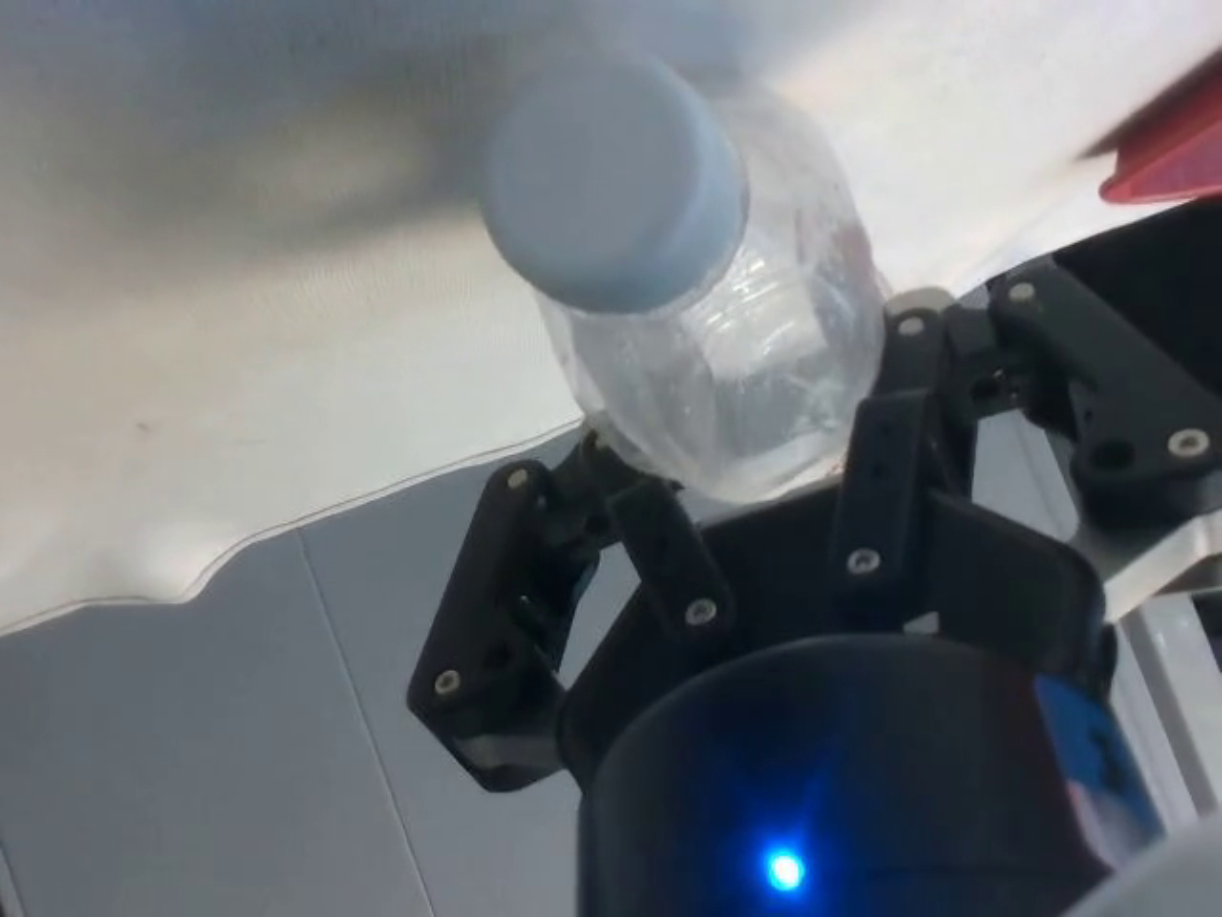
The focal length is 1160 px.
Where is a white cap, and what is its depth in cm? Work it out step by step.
Location: (613, 199)
Edges: (501, 250), (717, 124)
Apparent span = √((717 − 501)² + (250 − 124)²) = 250 px
Real span ≈ 3.0 cm
Depth = focal length × real span / apparent span = 1160 × 3.0 / 250 = 13.9 cm
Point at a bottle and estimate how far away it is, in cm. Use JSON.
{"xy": [680, 224], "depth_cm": 13.6}
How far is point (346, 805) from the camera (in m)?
1.284
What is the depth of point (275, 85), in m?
0.155
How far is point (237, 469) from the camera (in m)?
0.418
